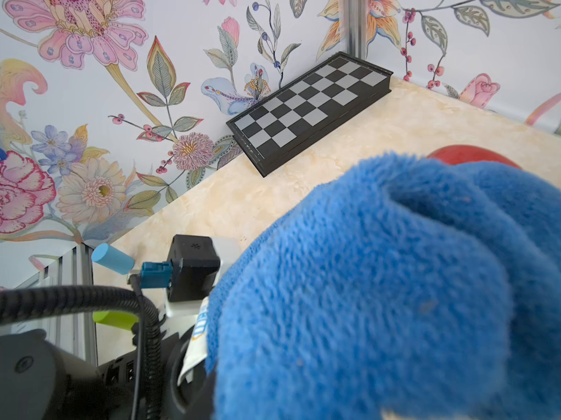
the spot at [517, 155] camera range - 34.1 cm
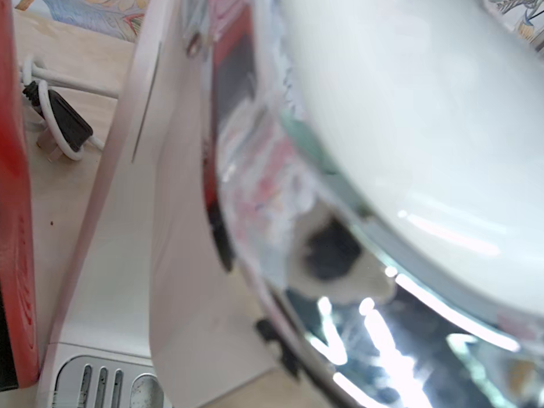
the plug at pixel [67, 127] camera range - 30.1 cm
